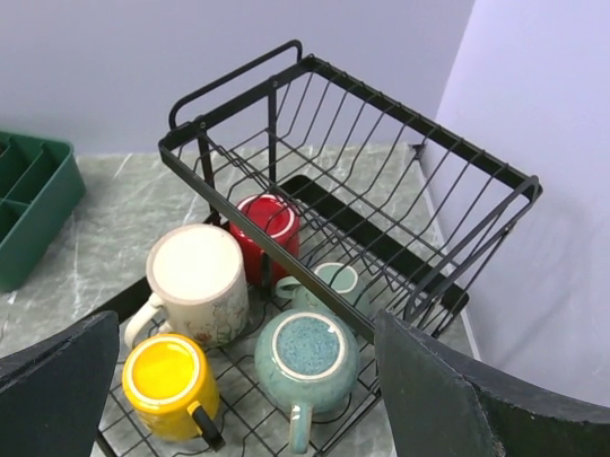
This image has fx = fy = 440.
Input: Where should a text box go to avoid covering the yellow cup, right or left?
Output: right
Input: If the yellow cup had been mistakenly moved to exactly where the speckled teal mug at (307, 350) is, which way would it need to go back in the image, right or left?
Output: left
